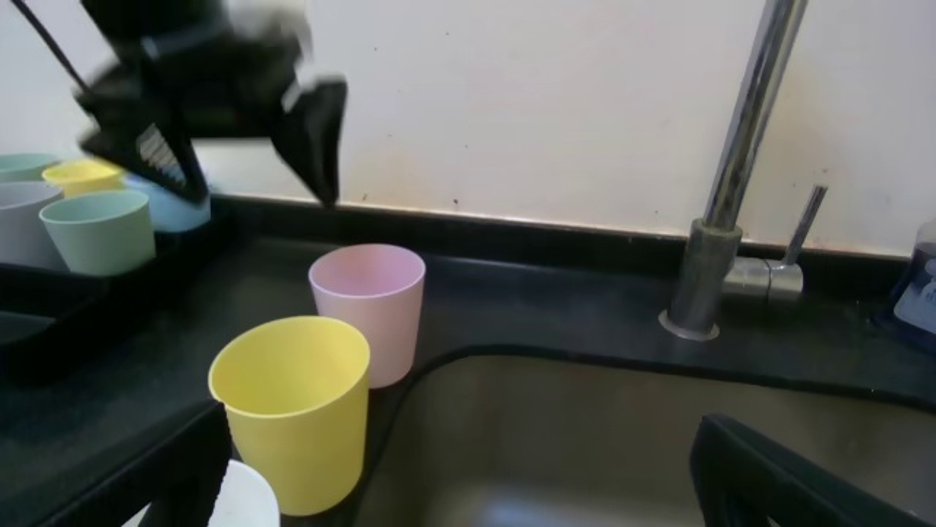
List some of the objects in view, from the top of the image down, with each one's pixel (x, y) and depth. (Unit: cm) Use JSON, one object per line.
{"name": "light green cup", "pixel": [101, 233], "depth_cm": 37.7}
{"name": "metal faucet", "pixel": [711, 265], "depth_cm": 37.2}
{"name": "pink cup", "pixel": [378, 290], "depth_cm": 36.2}
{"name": "dish soap bottle", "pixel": [913, 300], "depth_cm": 40.3}
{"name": "black tray", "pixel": [51, 324], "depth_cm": 33.0}
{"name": "yellow cup", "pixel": [293, 391], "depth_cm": 27.4}
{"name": "sink", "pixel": [492, 441], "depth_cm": 32.2}

